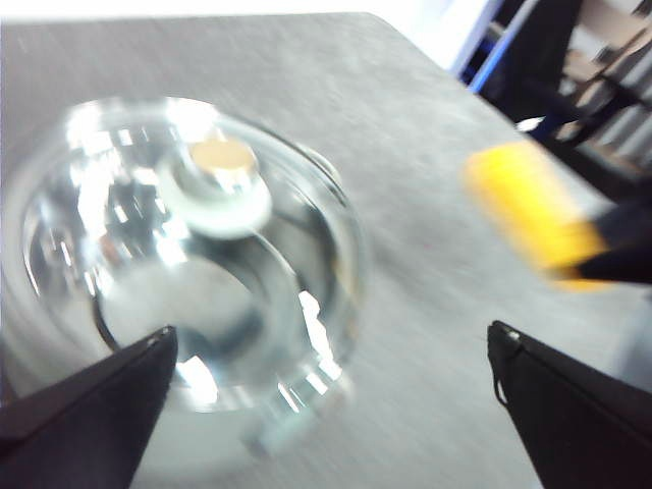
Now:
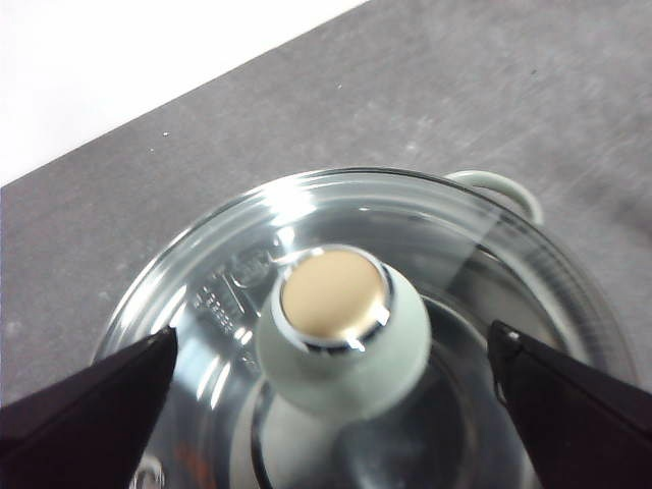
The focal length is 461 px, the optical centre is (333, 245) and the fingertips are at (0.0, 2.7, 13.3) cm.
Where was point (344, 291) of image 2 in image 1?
[228, 158]
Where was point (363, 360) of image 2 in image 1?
[226, 200]
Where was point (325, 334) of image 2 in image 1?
[213, 174]
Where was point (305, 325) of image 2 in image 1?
[202, 165]
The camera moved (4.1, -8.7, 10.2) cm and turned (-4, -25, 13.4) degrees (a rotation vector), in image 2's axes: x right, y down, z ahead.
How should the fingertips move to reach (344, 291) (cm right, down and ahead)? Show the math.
Same point in image 1: (228, 158)
Lens distortion: small
Without the rotation = (228, 158) rotated by (4, 25, -13.4) degrees = (409, 128)
Disparity in y = 128 − 291 = -163 px
Pixels from centre = 128 − 245 = -117 px
Depth = (focal length × move down − pixels from centre × move ahead) / disparity = (461 × (-8.7) − (-117) × 10.2) / (-163) = (-4010.7 − (-1193.4)) / (-163) = -2817.3 / (-163) = 17.3 cm
Right of the camera = (x − centre x) × depth / focal length = (344 − 333) × 17.3 / 461 = 0.4 cm
Down from the camera = (y − centre y) × depth / focal length = (291 − 245) × 17.3 / 461 = 1.7 cm
Offset = (right, down, depth) − fingertips = (0.4, 1.7, 17.3) − (0.0, 2.7, 13.3) = (0.4, -1.0, 4.0) cm
Would the fingertips close on that exact spot? no
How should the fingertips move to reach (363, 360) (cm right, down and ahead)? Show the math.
Same point in image 1: (226, 200)
Lens distortion: small
Without the rotation = (226, 200) rotated by (4, 25, -13.4) degrees = (417, 170)
Disparity in y = 170 − 360 = -190 px
Pixels from centre = 170 − 245 = -75 px
Depth = (focal length × move down − pixels from centre × move ahead) / disparity = (461 × (-8.7) − (-75) × 10.2) / (-190) = (-4010.7 − (-765)) / (-190) = -3245.7 / (-190) = 17.1 cm
Right of the camera = (x − centre x) × depth / focal length = (363 − 333) × 17.1 / 461 = 1.1 cm
Down from the camera = (y − centre y) × depth / focal length = (360 − 245) × 17.1 / 461 = 4.3 cm
Offset = (right, down, depth) − fingertips = (1.1, 4.3, 17.1) − (0.0, 2.7, 13.3) = (1.1, 1.6, 3.8) cm
Would the fingertips close on that exact spot? no
